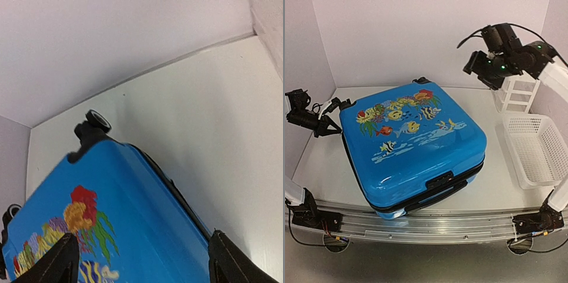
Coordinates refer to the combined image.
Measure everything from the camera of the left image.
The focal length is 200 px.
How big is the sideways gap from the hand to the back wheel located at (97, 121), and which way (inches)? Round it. left: 3 in
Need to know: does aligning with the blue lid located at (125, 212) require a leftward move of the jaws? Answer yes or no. yes
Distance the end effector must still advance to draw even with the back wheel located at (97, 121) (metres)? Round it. 0.27 m
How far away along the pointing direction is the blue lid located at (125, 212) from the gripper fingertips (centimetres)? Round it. 11 cm
